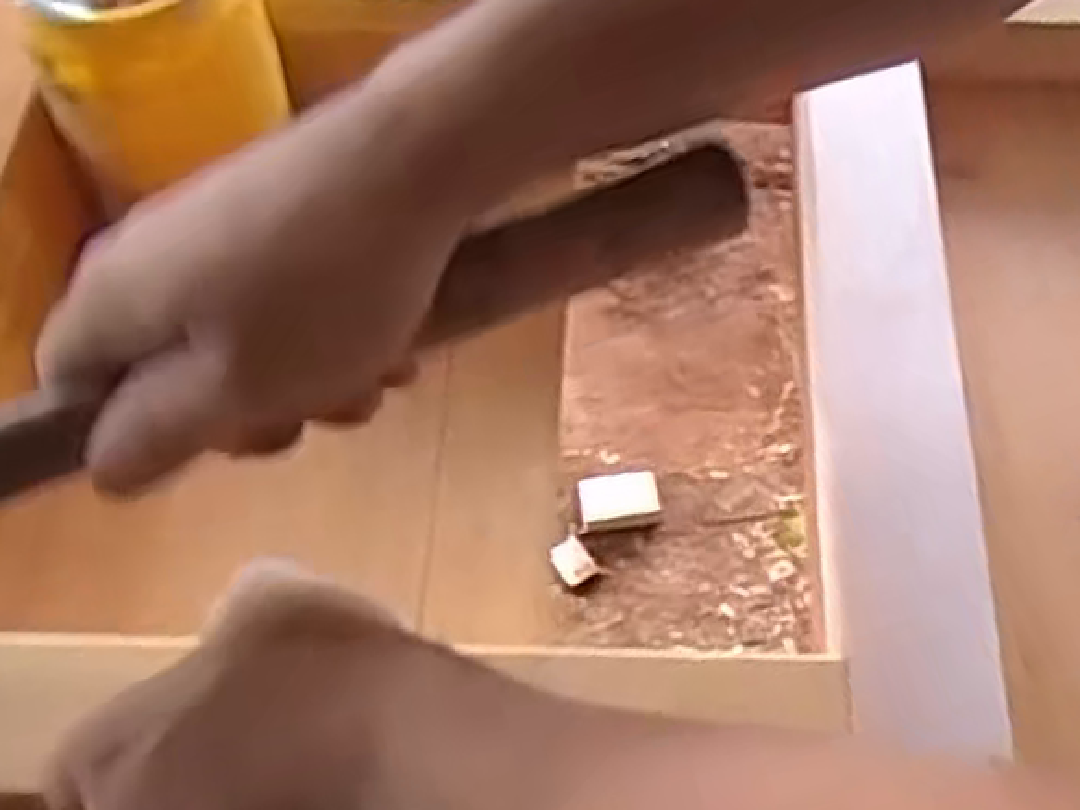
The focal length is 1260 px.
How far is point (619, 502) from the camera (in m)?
1.463
